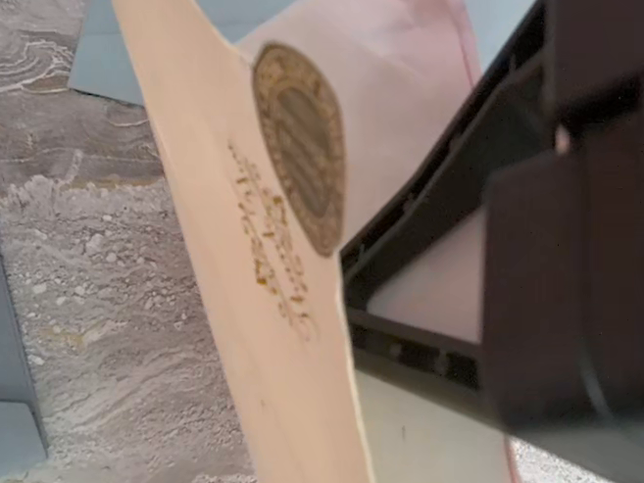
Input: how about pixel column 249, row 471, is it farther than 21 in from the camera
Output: no
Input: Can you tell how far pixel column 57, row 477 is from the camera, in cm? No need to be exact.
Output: about 23 cm
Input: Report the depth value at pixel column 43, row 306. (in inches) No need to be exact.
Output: about 9 in
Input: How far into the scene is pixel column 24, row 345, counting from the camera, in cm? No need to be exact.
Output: about 23 cm
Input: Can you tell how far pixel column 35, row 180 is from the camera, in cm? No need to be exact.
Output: about 25 cm
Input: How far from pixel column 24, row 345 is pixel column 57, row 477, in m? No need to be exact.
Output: about 0.04 m
